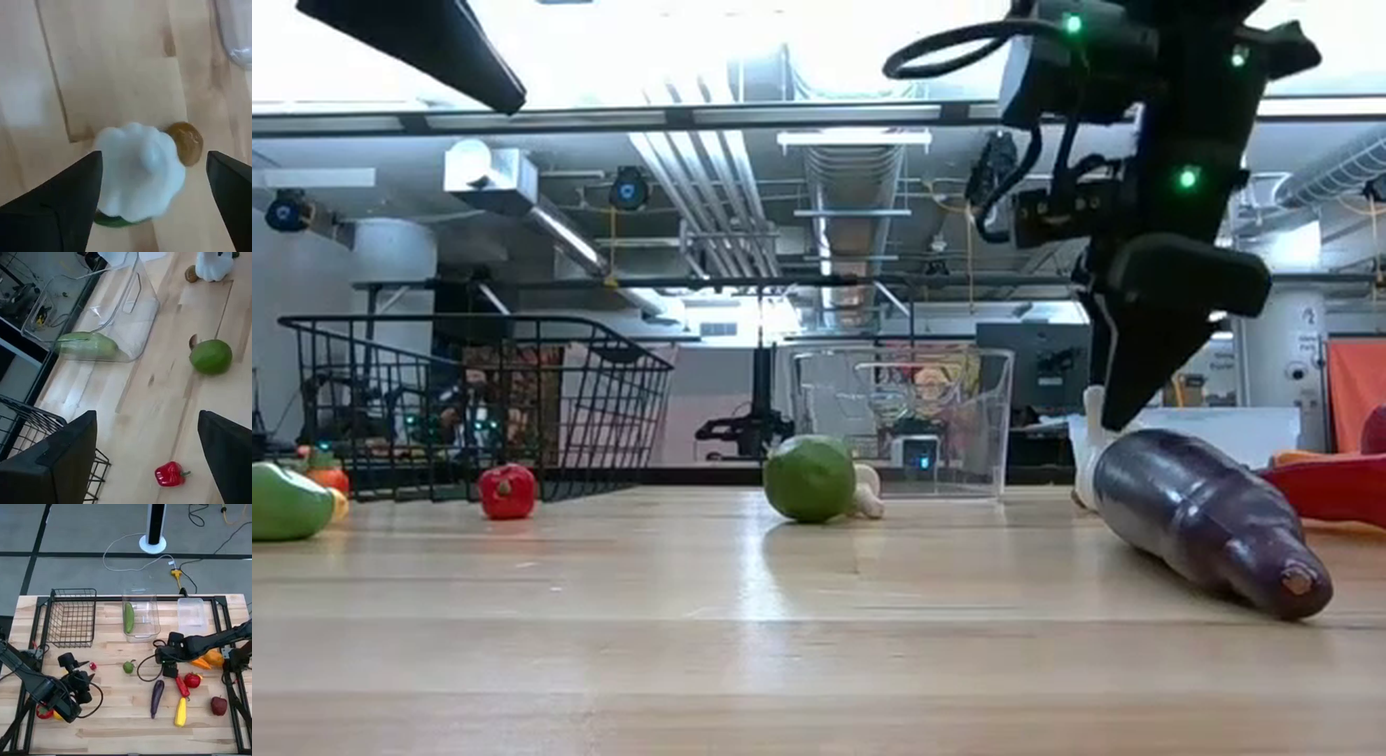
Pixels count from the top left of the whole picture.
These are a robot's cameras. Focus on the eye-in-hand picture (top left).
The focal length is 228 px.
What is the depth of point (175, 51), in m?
0.17
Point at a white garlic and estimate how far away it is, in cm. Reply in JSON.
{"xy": [139, 172], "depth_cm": 11.7}
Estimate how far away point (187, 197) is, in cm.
17.5
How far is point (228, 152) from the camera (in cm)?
18.3
